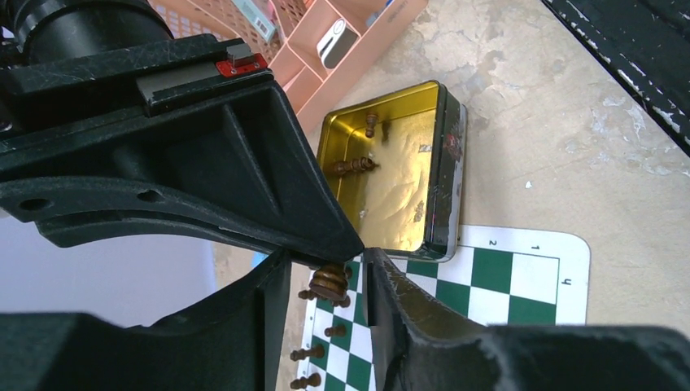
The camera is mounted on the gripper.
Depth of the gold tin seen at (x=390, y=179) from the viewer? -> roughly 0.419 meters
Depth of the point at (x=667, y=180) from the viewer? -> roughly 0.246 meters
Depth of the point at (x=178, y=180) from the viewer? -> roughly 0.132 meters
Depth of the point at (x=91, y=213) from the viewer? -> roughly 0.134 meters
